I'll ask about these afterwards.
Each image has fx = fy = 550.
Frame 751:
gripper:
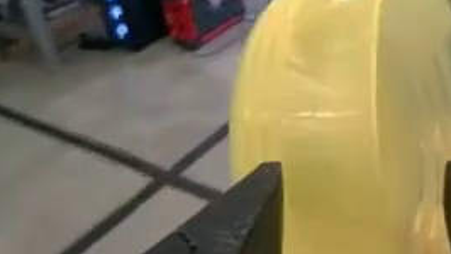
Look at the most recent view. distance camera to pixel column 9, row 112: 3.18 meters
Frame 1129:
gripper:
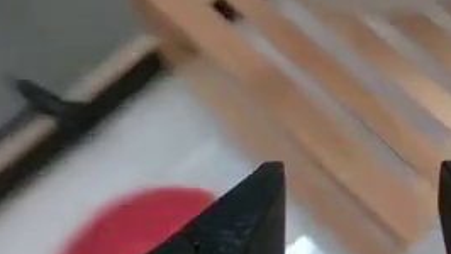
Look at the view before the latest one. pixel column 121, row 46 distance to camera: 3.59 meters
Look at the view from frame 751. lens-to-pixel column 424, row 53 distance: 0.16 meters
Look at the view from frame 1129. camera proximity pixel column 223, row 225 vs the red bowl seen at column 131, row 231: Pixel column 223, row 225
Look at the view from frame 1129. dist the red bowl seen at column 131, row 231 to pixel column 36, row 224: 0.12 meters
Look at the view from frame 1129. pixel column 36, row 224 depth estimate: 0.48 meters
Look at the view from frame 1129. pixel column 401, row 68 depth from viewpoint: 0.28 meters
